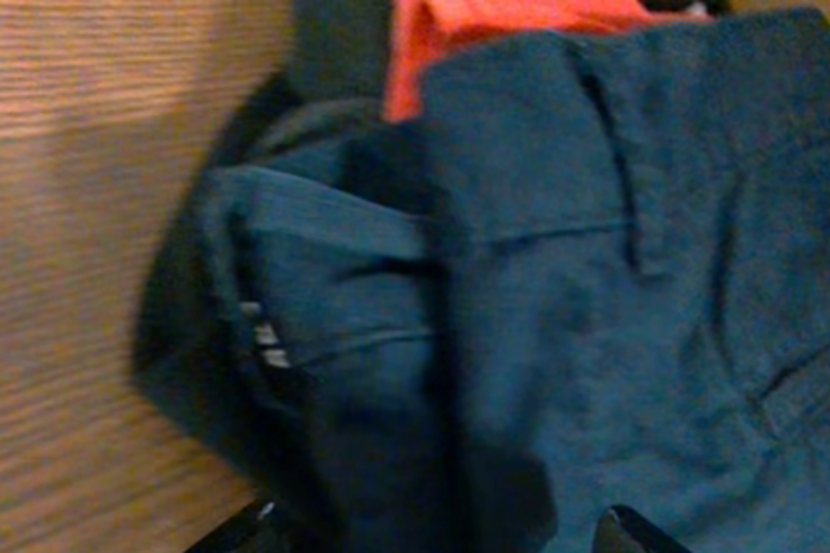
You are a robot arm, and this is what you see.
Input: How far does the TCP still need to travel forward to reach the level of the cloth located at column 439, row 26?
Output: About 7.5 centimeters.
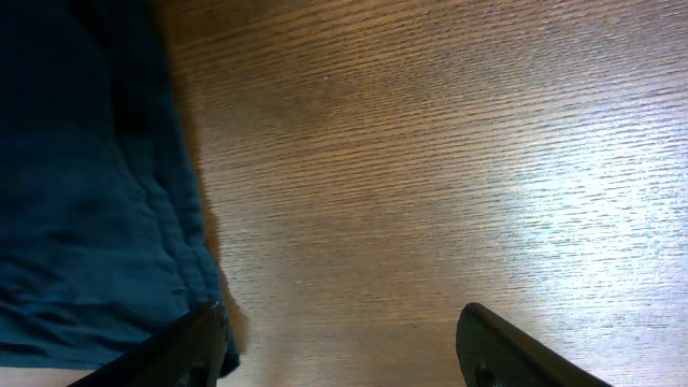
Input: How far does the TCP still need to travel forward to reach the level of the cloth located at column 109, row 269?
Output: About 9.4 centimeters.
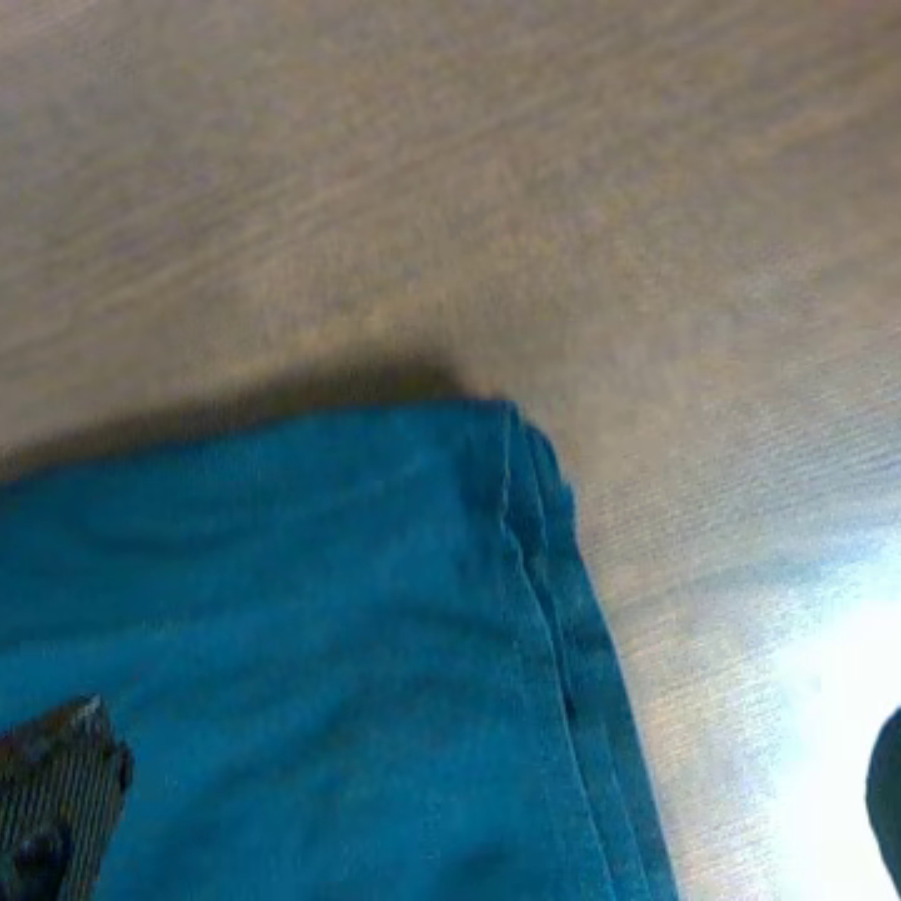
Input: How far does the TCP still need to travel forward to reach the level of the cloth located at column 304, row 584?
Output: About 15.7 centimeters.
